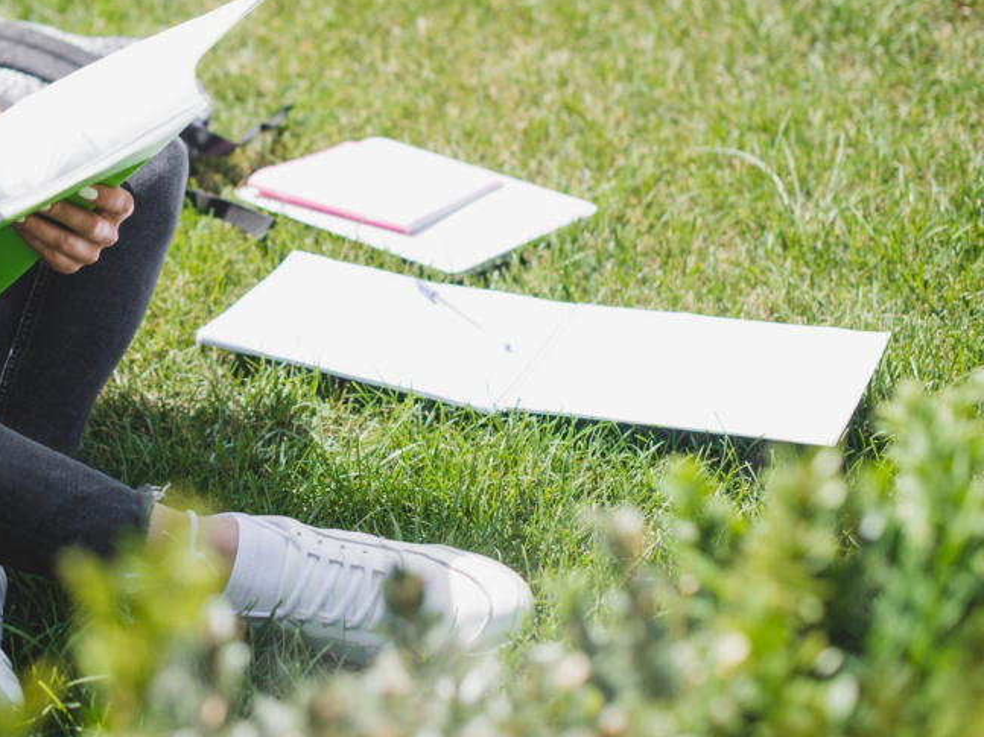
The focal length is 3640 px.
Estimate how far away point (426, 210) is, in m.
2.73
